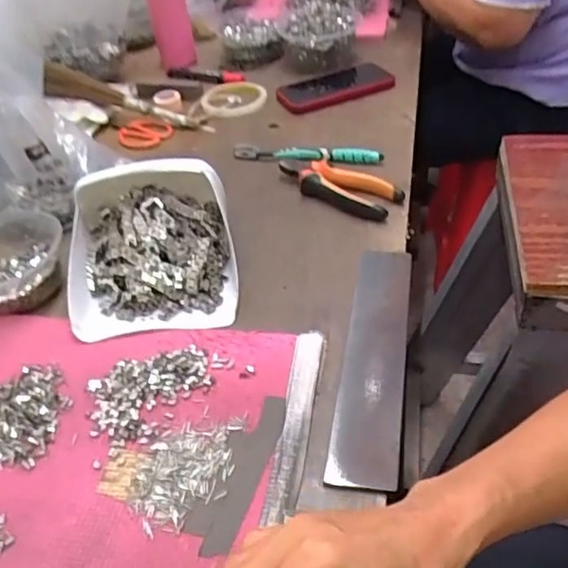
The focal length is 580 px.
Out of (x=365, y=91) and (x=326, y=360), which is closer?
(x=326, y=360)

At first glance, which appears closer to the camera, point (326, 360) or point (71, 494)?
point (71, 494)

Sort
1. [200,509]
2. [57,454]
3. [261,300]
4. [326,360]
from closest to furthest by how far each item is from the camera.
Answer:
1. [200,509]
2. [57,454]
3. [326,360]
4. [261,300]

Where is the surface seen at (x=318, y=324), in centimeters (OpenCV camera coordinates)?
(3.1, 3.6, 51.0)

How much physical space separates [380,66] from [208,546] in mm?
749

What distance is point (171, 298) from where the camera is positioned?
527mm

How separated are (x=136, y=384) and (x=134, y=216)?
171 millimetres

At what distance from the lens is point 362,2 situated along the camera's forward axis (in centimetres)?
117.6

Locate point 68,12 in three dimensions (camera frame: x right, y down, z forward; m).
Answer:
(-0.345, -0.435, 0.926)

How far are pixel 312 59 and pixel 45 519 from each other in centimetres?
73.7

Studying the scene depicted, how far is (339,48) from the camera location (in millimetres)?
882

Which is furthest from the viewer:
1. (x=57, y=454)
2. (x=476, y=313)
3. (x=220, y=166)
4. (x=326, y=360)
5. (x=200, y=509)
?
(x=476, y=313)

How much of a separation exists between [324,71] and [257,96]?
11.4 centimetres

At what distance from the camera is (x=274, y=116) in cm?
81.8

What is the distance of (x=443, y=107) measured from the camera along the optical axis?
4.410 ft

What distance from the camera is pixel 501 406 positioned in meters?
0.67

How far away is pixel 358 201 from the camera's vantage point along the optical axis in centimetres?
62.1

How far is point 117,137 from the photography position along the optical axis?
0.81 m

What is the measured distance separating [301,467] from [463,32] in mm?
905

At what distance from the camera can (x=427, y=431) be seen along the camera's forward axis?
119.7 centimetres

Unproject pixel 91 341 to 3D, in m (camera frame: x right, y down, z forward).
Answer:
(-0.168, 0.050, 0.504)

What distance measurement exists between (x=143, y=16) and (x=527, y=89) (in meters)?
0.75
